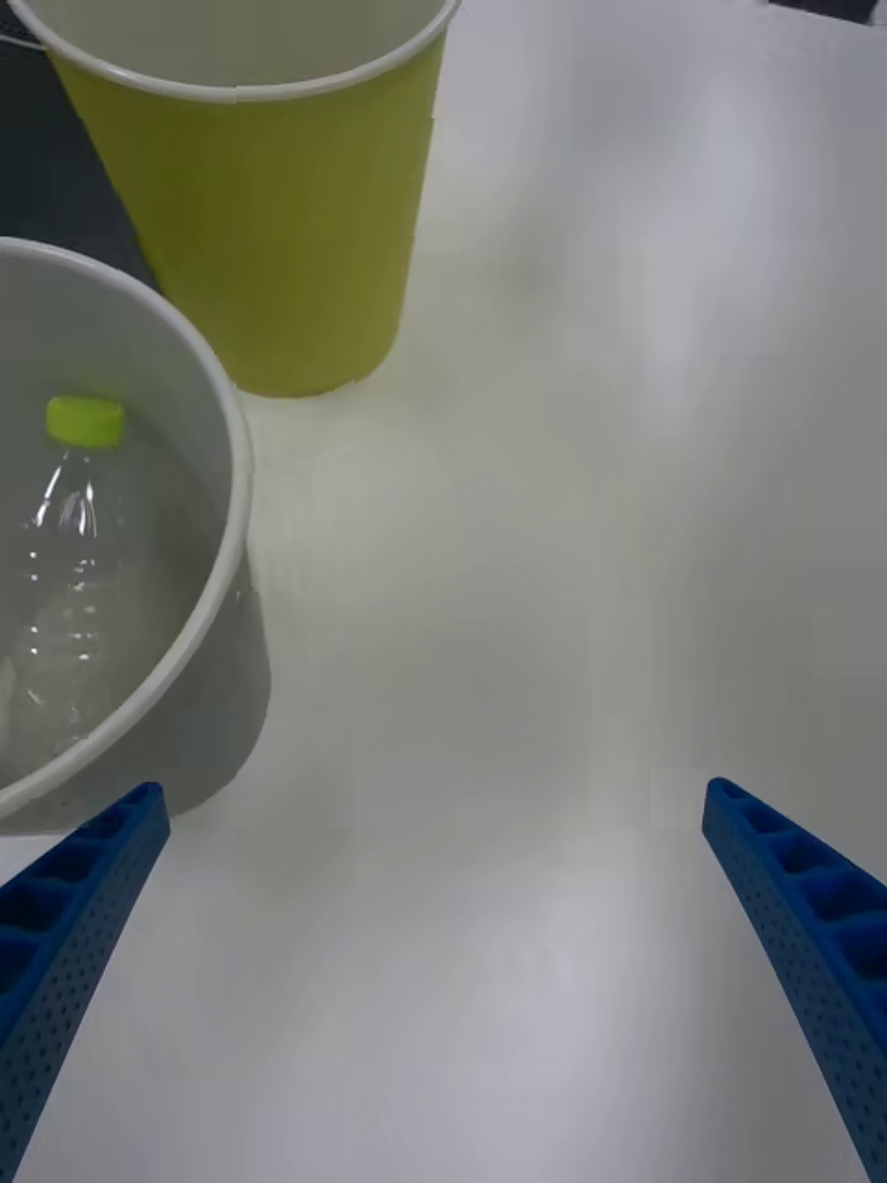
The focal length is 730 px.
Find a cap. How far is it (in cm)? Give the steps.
Location: (78, 420)
Edge pixels: (47, 422), (124, 422)
Span in the image = 124 - 47 = 77 px
Physical span ≈ 3.5 cm
Depth = focal length · physical span / span in the image = 730 · 3.5 / 77 = 33.2 cm
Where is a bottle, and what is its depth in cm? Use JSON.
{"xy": [84, 597], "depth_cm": 43.6}
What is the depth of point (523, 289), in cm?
56.8
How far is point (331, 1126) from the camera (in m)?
0.351
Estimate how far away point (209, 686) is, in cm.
24.9
